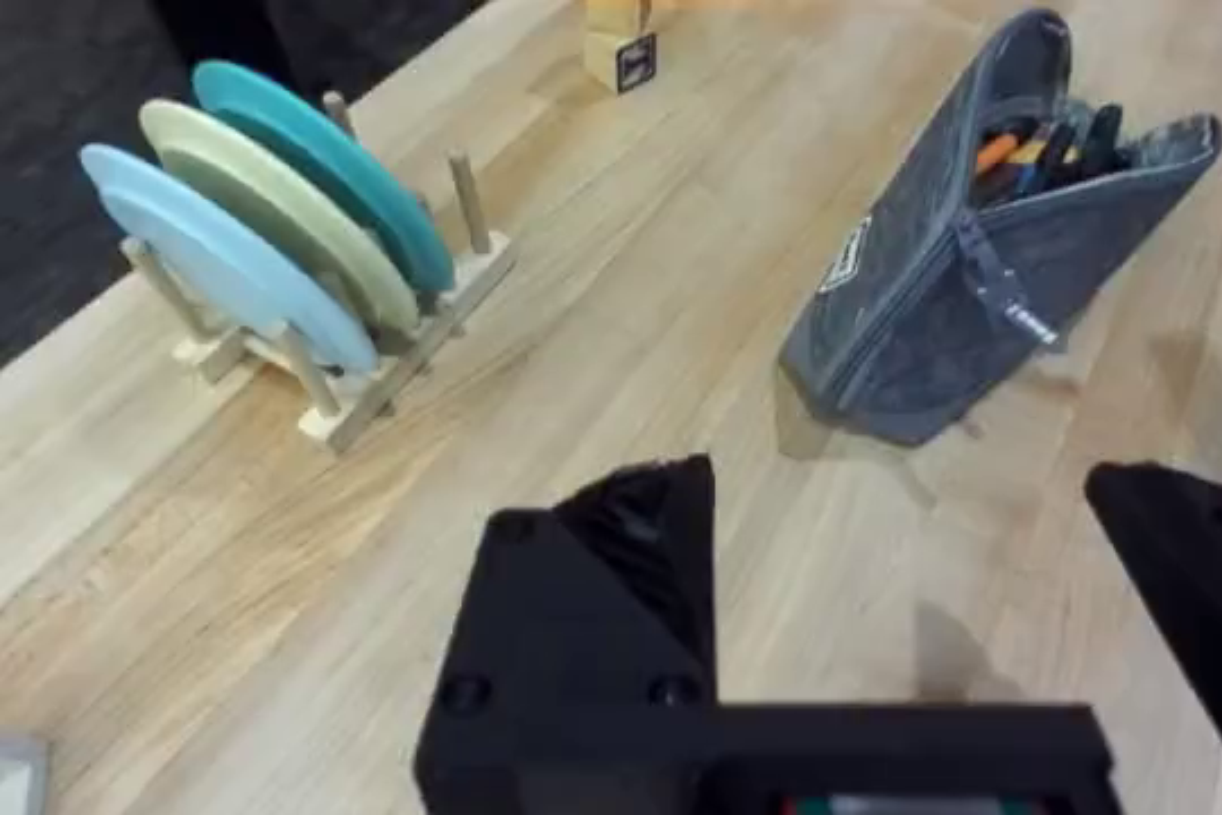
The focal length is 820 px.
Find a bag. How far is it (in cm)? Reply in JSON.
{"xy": [958, 286], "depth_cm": 31.8}
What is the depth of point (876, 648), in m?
0.32
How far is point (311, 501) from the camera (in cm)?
32.8
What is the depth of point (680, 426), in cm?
35.9
